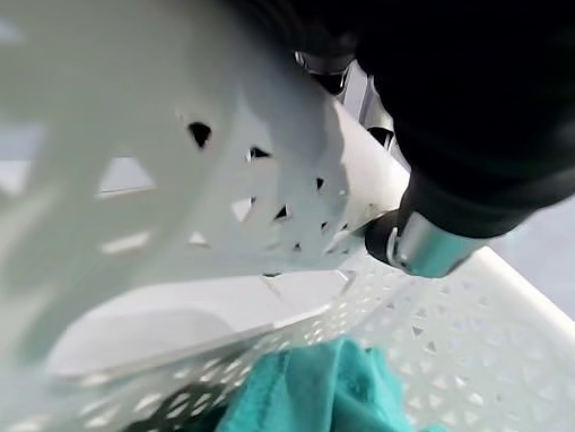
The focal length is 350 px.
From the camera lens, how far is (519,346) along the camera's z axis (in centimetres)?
15.7

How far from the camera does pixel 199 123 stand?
52mm

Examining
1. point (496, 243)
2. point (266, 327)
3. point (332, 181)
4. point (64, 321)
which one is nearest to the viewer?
point (64, 321)

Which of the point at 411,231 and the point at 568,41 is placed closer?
the point at 568,41

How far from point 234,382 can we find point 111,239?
7.6cm

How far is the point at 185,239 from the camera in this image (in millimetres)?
63

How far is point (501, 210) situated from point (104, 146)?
6.5 cm

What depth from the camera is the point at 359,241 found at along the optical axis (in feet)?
0.352

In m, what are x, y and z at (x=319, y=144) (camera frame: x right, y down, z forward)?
(0.006, -0.015, 0.072)

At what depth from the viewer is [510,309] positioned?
159mm

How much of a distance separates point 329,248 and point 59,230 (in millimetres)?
65

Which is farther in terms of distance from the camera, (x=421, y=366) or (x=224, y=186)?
(x=421, y=366)

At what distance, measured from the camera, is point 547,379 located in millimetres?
151

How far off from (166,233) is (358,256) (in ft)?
0.230

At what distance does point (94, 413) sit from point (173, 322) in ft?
0.089

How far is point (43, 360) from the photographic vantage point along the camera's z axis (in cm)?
6.1

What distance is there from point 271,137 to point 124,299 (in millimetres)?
73

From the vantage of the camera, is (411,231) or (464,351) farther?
(464,351)

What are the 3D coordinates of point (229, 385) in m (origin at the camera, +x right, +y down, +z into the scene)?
(-0.018, 0.053, 0.110)

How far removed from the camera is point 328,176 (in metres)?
0.078

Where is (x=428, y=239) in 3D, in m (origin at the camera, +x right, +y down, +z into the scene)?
(0.033, 0.005, 0.081)

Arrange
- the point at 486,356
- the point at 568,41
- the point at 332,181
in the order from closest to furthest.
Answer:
the point at 568,41
the point at 332,181
the point at 486,356

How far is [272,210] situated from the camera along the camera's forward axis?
7.3 cm
